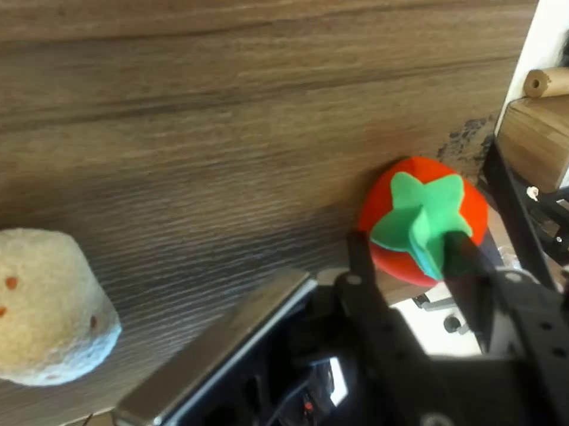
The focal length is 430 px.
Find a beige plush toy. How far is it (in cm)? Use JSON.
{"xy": [39, 321], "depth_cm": 11.5}
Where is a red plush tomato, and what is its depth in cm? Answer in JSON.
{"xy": [395, 262], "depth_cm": 17.4}
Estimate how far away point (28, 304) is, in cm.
11.2
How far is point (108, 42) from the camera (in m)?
0.111
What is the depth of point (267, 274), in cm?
19.0
